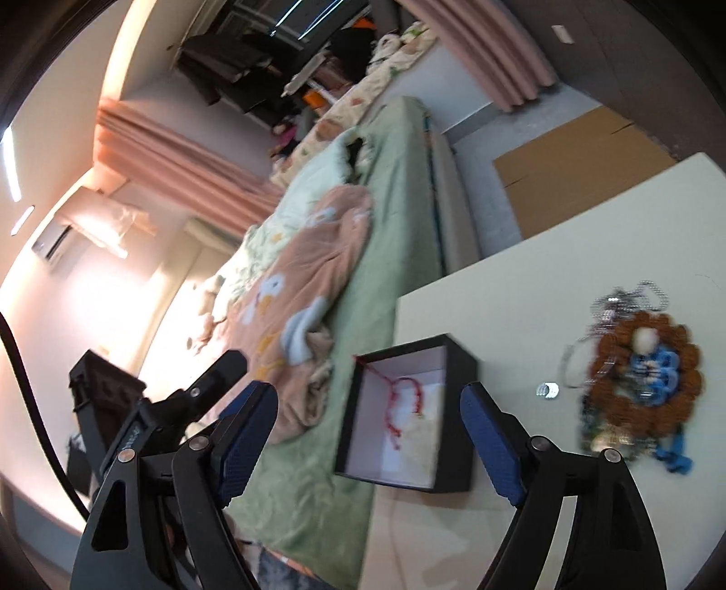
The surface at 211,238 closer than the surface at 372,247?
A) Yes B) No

B

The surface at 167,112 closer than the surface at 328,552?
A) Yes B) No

B

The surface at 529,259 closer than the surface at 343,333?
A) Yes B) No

A

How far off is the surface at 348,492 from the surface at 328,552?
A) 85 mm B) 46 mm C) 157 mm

A

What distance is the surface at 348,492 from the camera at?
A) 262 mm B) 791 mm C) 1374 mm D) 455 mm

A

